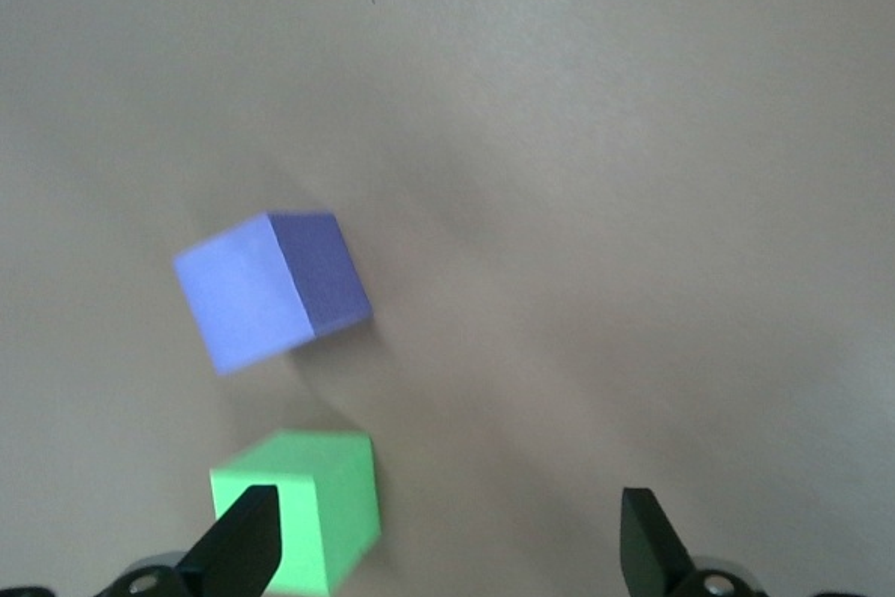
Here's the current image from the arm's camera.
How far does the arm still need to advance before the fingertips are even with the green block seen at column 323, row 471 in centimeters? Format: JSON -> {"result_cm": 12.2}
